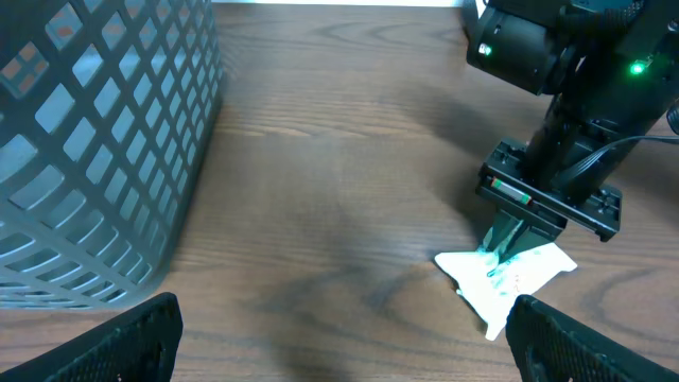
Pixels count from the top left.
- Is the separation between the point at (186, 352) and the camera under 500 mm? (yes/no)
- yes
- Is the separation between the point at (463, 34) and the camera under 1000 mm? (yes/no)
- yes
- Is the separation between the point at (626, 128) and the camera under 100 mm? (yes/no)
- no
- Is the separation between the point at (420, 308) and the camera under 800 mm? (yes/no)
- yes
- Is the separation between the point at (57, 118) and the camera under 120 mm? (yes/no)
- no
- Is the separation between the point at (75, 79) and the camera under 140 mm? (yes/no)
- no
